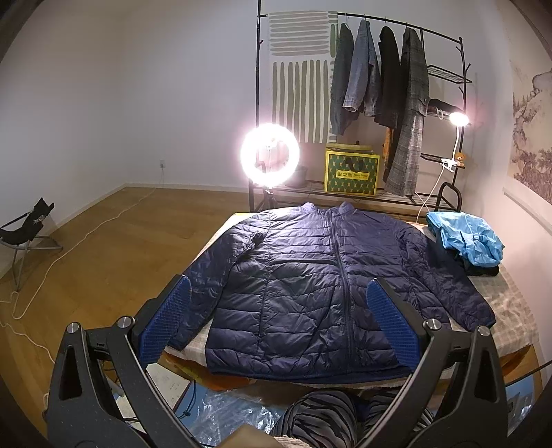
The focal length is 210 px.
Along the camera's viewing axis, the navy puffer jacket at [310, 282] is fifty centimetres out.
Comparing the surface at [125, 112] with the surface at [331, 143], the nearer to the camera is the surface at [331, 143].
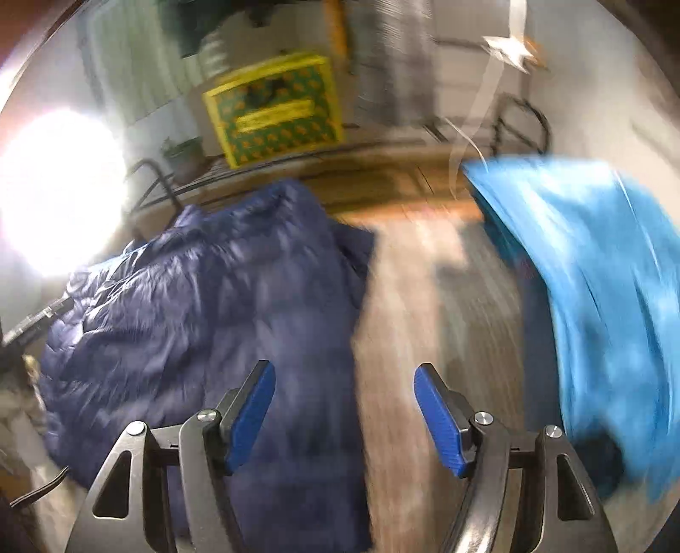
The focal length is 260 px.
Along the camera's viewing axis, the jacket at [191, 306] is twenty-two centimetres out.
Comparing the surface at [375, 480] with the surface at [243, 366], the nearer to the camera is the surface at [375, 480].
